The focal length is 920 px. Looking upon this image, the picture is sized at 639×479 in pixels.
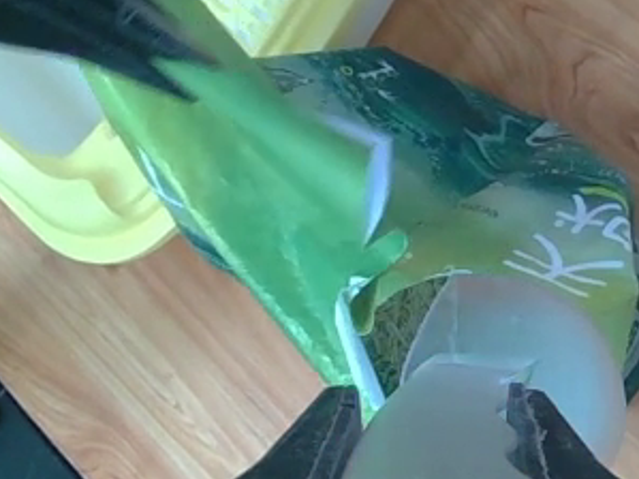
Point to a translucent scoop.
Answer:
(505,351)

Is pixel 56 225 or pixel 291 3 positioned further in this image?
pixel 56 225

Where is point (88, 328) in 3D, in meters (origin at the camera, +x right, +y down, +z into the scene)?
(-0.140, 0.056, 0.582)

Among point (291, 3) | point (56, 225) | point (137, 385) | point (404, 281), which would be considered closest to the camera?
point (404, 281)

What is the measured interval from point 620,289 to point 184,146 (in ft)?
0.430

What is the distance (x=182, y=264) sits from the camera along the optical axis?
21.76 inches

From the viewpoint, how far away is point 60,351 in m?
0.591

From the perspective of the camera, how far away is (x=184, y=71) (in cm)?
23.3

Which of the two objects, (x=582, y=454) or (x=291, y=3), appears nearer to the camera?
(x=582, y=454)

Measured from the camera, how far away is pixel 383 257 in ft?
0.821

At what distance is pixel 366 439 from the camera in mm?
120

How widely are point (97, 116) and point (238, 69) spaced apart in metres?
0.367

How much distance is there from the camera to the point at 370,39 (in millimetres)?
507

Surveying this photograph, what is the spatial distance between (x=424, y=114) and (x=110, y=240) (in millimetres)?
187

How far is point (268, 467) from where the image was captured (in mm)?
107

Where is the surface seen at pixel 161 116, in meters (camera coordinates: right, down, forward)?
(-0.040, -0.032, 0.248)

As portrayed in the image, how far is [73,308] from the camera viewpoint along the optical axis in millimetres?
589

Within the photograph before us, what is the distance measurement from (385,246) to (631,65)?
24.4 centimetres
